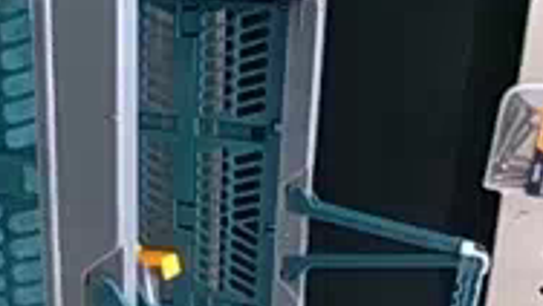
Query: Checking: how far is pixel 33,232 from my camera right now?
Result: about 231 millimetres
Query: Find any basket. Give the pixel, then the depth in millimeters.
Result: 73,171, 212 millimetres
